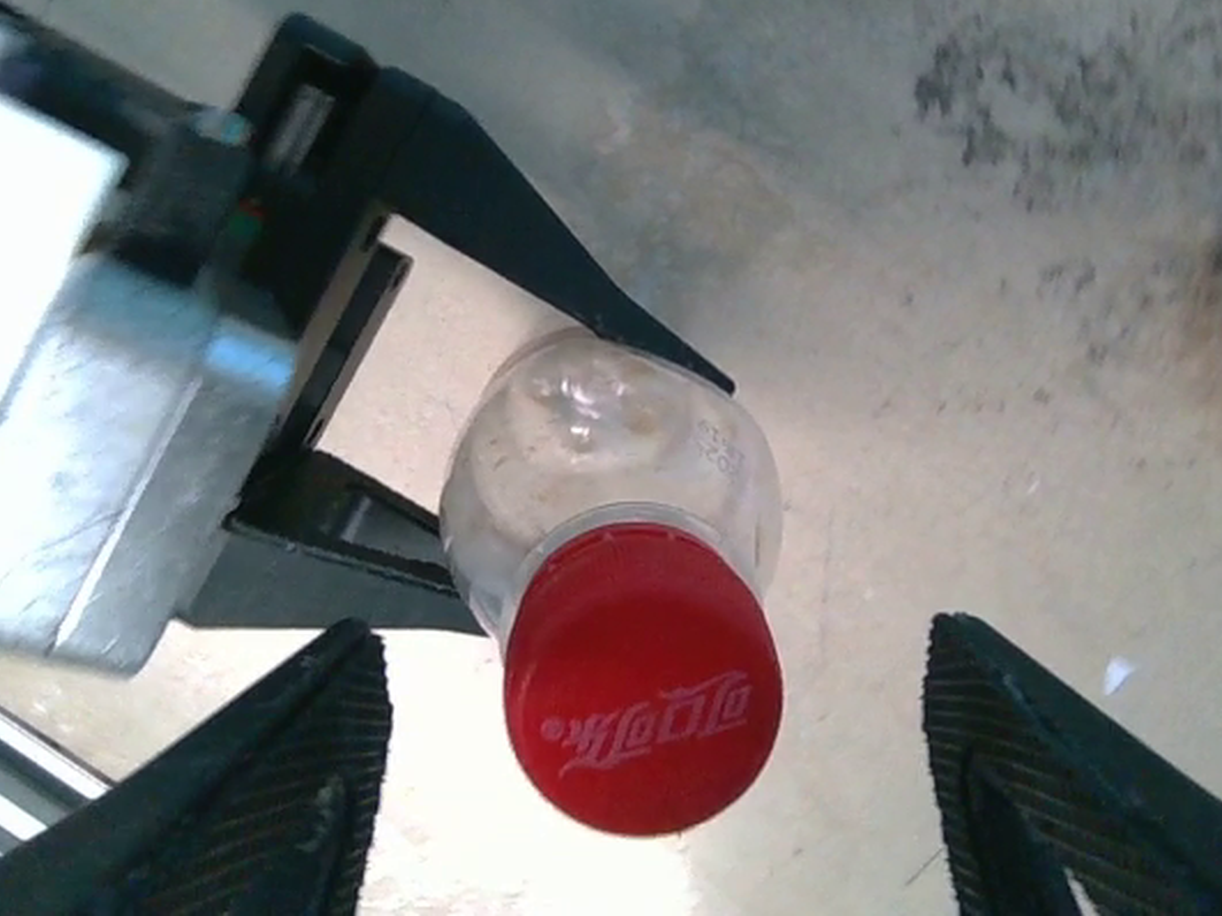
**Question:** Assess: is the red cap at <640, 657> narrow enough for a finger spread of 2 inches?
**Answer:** Yes

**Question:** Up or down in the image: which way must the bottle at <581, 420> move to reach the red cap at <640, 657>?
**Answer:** Down

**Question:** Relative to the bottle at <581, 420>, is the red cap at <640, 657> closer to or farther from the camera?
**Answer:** Closer

